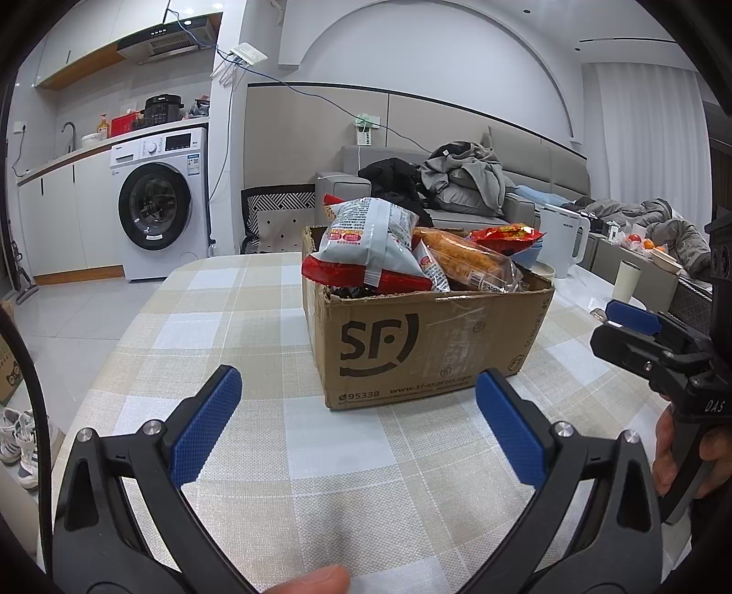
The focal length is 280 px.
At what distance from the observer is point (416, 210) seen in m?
1.479

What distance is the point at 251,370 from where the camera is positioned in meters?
0.232

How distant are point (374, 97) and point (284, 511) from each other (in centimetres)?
253.7

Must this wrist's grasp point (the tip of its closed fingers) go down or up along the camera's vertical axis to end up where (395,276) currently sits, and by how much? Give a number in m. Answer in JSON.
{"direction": "up", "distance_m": 0.041}

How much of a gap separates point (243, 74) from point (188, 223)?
96.7cm

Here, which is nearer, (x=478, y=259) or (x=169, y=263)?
(x=478, y=259)

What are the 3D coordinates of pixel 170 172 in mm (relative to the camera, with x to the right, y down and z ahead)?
(-1063, -651, 1238)

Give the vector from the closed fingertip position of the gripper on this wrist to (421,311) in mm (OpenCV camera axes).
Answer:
(37, -20, 30)

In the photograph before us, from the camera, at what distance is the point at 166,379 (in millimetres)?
202

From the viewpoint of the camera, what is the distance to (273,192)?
209.1 cm

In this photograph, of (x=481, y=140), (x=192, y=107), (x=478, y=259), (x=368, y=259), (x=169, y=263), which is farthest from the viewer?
(x=481, y=140)

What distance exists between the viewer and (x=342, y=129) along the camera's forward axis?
2.034m

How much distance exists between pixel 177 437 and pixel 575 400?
31.0cm

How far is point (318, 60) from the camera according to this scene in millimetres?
1746

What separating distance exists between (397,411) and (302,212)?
7.199 feet

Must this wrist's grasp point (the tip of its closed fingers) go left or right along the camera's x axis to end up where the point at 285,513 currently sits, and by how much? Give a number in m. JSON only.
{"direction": "left", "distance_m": 0.042}

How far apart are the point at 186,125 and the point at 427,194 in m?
1.651

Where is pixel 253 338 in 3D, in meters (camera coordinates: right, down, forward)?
(-0.109, 0.054, 0.275)

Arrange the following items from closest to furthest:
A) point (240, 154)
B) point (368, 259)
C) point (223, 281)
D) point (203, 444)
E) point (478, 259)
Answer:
point (203, 444) < point (368, 259) < point (478, 259) < point (223, 281) < point (240, 154)

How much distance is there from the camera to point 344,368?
173 millimetres

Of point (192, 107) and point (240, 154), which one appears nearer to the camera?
point (192, 107)

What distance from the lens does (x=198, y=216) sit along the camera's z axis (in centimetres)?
143.7

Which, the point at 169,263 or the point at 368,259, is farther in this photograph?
the point at 169,263

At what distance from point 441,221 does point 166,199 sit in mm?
1669

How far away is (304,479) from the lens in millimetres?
144

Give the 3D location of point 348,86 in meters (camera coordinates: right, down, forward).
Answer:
(-0.079, -1.658, 1.886)

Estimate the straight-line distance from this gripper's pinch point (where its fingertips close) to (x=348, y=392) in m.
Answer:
0.068
